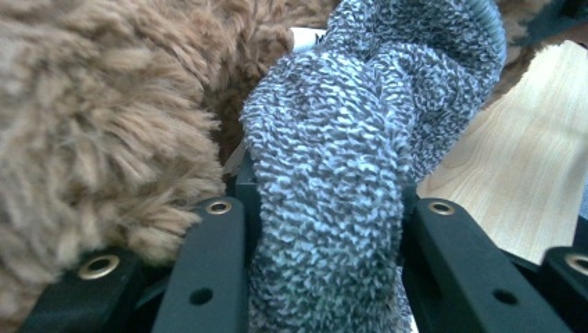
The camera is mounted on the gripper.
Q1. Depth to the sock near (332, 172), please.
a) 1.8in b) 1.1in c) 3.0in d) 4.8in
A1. c

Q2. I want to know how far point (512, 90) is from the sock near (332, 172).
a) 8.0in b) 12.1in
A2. b

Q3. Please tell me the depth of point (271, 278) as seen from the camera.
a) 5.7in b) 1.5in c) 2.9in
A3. c

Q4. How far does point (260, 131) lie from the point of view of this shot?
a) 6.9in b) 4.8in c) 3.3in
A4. c

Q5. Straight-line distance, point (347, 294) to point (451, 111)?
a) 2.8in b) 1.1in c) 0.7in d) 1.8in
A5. a

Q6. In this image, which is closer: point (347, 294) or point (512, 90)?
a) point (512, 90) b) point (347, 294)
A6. b

